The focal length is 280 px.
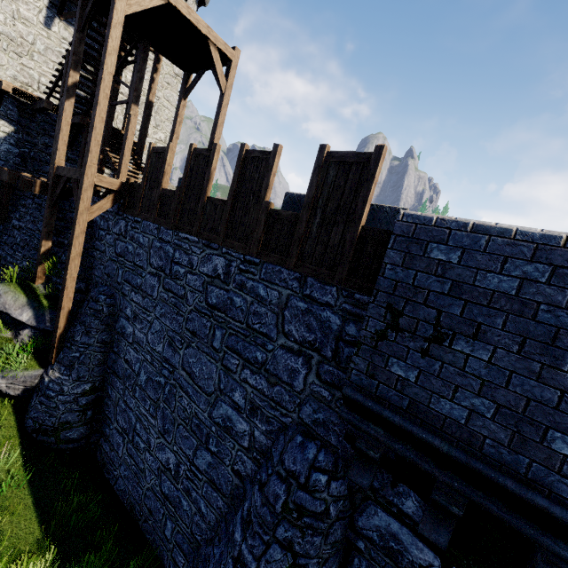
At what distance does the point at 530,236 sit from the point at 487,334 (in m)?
1.09

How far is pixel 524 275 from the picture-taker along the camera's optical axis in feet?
9.53

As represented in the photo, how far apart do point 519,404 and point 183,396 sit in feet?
21.2

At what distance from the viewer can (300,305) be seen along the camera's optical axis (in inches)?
199

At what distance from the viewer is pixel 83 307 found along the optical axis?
9.27 meters

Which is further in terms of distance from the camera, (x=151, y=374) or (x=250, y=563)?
(x=151, y=374)

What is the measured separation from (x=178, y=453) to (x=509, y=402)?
272 inches

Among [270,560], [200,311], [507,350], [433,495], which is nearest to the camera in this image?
[507,350]

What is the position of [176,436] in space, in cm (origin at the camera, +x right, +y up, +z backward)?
(-264, -373, -696)

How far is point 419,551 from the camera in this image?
12.3 ft

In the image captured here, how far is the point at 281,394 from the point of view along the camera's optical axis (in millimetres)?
5188

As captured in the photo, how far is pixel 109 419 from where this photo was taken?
9039 mm

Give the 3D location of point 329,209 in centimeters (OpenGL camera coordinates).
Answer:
(77, 124, -477)

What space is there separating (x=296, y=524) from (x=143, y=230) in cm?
798

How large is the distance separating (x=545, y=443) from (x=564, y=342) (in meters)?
1.00

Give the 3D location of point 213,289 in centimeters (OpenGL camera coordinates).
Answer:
(-160, -13, -646)

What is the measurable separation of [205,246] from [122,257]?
4.16 m

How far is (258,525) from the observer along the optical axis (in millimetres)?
4348

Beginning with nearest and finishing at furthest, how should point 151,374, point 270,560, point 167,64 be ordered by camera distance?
point 270,560 < point 151,374 < point 167,64

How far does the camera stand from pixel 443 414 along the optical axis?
3262 millimetres

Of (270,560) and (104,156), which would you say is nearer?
(270,560)

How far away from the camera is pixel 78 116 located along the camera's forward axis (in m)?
13.7

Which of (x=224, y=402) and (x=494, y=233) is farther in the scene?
(x=224, y=402)
